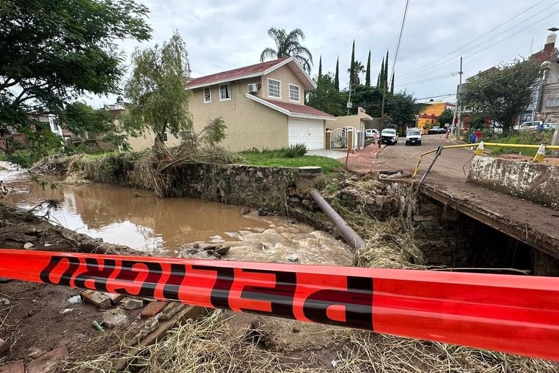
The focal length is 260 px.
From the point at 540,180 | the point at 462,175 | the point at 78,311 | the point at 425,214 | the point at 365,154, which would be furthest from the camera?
the point at 365,154

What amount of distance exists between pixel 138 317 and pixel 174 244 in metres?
4.91

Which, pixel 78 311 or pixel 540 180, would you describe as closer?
pixel 78 311

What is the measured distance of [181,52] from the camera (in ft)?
42.3

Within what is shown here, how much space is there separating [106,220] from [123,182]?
22.9 ft

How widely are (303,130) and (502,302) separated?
17210 millimetres

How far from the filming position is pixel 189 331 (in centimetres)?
216

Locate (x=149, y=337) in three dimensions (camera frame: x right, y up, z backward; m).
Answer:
(-1.06, -1.23, -2.10)

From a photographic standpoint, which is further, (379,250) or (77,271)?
(379,250)

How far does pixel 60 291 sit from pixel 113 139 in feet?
12.6

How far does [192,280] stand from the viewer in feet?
5.72

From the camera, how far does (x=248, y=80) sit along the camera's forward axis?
1720cm

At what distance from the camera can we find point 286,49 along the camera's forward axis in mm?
26156

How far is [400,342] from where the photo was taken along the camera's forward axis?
207 centimetres

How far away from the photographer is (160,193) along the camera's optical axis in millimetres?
12477

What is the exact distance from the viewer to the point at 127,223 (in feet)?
30.5

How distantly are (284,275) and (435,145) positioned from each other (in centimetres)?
2966

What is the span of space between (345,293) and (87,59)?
17.9 feet

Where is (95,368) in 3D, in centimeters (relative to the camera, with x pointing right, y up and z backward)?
(-127, -126, -178)

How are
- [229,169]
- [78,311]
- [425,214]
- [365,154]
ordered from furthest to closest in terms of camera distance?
[365,154] > [229,169] > [425,214] > [78,311]

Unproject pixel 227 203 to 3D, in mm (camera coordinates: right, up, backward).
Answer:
(-2240, -721, -11180)

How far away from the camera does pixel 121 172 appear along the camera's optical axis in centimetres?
1582

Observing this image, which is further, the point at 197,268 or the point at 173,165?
the point at 173,165
